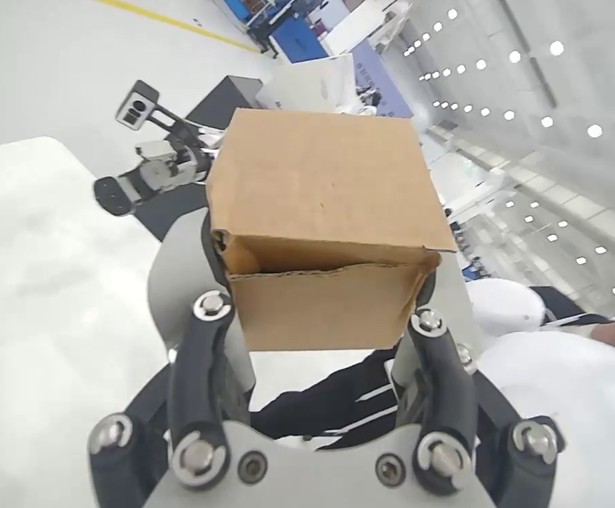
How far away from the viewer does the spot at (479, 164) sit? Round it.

7.2 m

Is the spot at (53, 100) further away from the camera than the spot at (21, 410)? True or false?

True

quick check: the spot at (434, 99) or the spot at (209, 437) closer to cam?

The spot at (209, 437)

